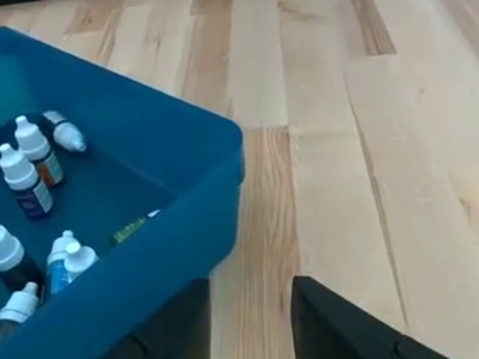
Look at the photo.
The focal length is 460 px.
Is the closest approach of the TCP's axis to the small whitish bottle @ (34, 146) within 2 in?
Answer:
no
